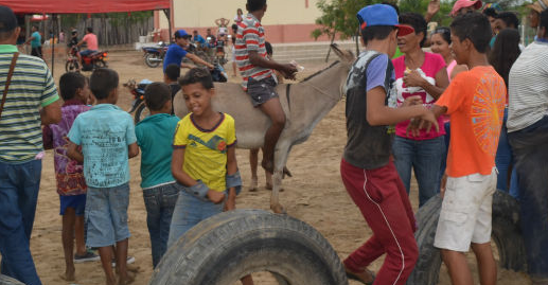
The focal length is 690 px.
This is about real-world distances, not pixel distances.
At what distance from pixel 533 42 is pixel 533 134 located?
92 centimetres

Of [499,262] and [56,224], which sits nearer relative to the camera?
[499,262]

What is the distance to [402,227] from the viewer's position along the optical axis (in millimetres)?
4492

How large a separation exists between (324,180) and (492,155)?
5.66 metres

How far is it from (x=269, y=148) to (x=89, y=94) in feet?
9.22

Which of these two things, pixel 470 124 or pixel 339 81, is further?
pixel 339 81

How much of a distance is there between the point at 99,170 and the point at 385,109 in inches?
97.4

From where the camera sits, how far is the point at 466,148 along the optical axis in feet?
14.9

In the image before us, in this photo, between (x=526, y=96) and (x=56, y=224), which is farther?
(x=56, y=224)

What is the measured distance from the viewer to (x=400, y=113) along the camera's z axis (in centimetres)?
421

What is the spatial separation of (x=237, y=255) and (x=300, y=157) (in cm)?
772

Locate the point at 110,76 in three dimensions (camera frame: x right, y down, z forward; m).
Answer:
(-1.34, -0.54, 5.65)

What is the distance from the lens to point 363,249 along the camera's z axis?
5.17m

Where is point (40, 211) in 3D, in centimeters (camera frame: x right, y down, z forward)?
(-300, 89, 884)

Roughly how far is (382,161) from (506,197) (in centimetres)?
193

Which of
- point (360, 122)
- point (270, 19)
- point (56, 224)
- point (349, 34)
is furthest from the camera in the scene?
point (270, 19)

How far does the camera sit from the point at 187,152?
5361mm

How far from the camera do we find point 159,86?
592 centimetres

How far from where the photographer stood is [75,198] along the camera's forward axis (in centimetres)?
615

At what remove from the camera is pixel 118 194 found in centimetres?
561

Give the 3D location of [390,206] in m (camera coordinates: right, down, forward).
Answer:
(0.74, 0.41, 4.48)

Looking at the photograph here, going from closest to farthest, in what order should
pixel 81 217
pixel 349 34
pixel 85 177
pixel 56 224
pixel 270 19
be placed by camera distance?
1. pixel 85 177
2. pixel 81 217
3. pixel 56 224
4. pixel 349 34
5. pixel 270 19

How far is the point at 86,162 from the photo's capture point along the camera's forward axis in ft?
18.2
